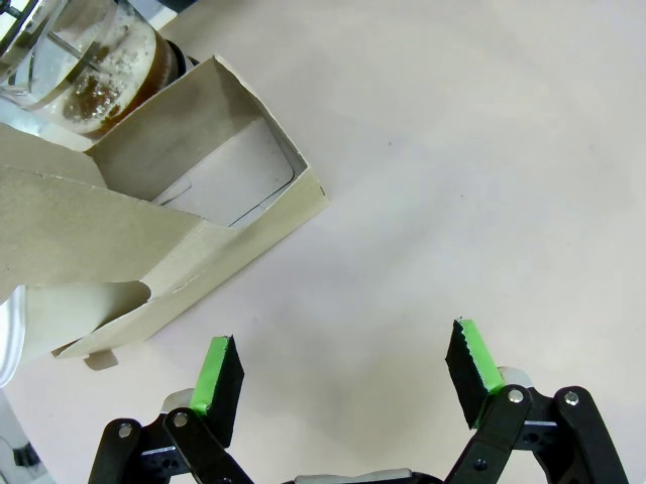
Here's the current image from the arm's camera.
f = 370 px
### What's the z-distance of the drink at (106, 91) from the camera? Answer in a sentence.
I'd estimate 0.178 meters.

### What distance separates point (202, 347) from the camera? Tell me briefly.
Maybe 0.252 meters.

### Between point (226, 365) and point (65, 52), what's closest to the camera? Answer in a sentence.
Point (226, 365) is closest.

### How much distance lies between point (202, 347) and the drink at (106, 91), point to point? Tell me briefly.
Roughly 0.187 meters in a straight line.

### what is distance of point (497, 342) to the camera
Answer in a sentence.
I'd say 0.222 meters.

### From where this photo was taken, how far away is point (428, 319)? Tell me briefly.
Maybe 0.230 meters.

### Can you tell how far point (342, 96) is from the camera? Tell me briefly.
About 0.247 meters.

### If you measured straight from point (226, 365) to point (342, 96) with a ruler, what would you get? Tell me briefly.
Approximately 0.203 meters.

